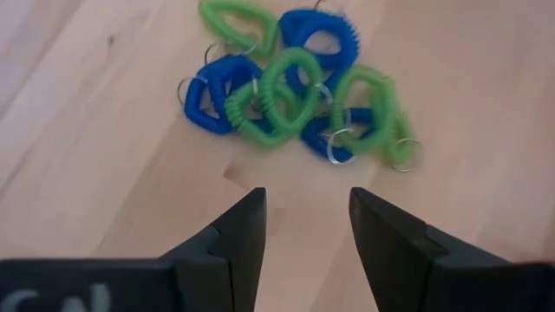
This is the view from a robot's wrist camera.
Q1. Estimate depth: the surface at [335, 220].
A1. 20.0 cm

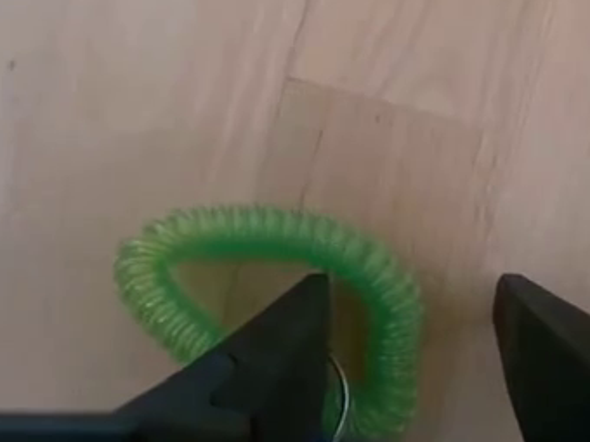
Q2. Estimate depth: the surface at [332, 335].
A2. 10.9 cm

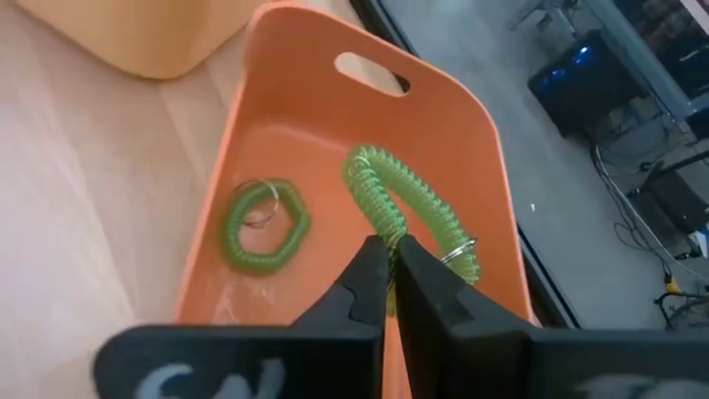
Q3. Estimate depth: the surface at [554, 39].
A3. 295.5 cm

